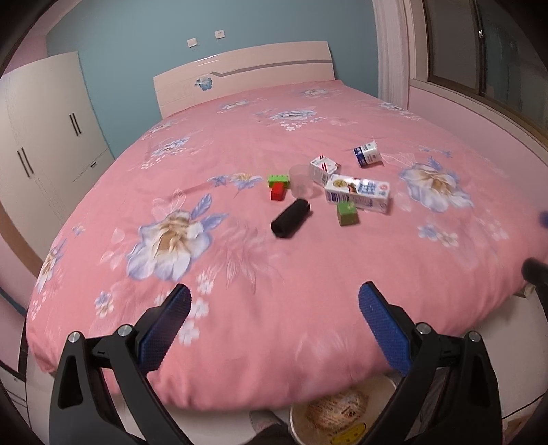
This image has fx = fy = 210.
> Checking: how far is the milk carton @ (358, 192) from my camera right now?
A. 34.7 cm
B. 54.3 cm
A.
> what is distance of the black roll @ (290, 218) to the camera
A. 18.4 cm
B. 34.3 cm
B.
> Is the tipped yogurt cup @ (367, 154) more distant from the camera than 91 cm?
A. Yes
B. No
B.
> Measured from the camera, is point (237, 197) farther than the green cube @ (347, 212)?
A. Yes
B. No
A.
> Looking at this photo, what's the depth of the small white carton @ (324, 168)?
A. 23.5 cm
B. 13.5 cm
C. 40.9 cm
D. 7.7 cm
C.
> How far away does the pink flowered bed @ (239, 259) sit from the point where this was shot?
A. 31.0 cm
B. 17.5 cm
A.
